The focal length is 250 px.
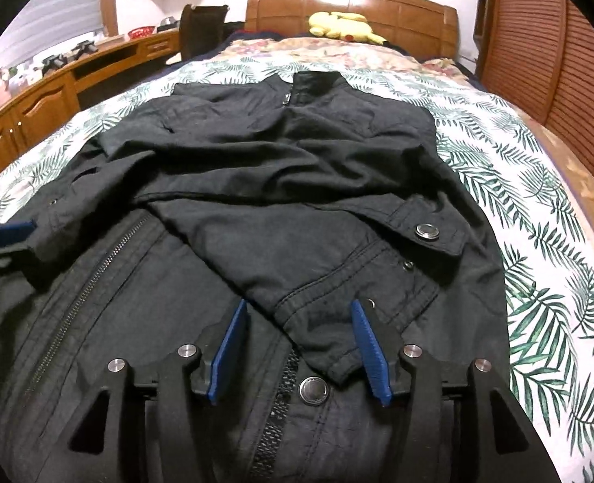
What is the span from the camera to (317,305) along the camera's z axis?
0.11 m

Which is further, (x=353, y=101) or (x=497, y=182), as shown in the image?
(x=353, y=101)

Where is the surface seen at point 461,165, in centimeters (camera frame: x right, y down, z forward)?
(20.3, -9.3, 25.0)

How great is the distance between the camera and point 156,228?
0.527ft

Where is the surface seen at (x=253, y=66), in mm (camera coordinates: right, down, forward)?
(-141, -564, 656)

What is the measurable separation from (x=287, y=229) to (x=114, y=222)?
14.2cm

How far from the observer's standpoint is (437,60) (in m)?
1.00

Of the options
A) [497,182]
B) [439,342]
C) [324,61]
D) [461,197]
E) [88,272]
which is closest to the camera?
[439,342]

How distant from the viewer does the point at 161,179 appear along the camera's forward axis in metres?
0.18

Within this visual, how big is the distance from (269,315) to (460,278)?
4.59 inches

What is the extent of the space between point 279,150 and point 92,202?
0.16 meters

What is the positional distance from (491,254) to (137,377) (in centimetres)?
20.7

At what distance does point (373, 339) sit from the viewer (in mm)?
83

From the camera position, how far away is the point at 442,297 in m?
0.13

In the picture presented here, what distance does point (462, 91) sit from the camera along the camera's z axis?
1.610 ft

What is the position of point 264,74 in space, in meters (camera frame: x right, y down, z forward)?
(-0.084, -0.430, 0.542)

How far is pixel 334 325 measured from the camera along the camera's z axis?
0.11m

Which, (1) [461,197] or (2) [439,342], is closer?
(2) [439,342]

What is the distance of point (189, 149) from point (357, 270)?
0.16m

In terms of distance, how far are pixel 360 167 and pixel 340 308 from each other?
108mm

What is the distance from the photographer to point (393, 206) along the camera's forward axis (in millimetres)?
159

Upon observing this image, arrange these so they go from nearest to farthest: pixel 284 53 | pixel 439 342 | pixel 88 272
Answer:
pixel 439 342 < pixel 88 272 < pixel 284 53

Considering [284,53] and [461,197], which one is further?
[284,53]
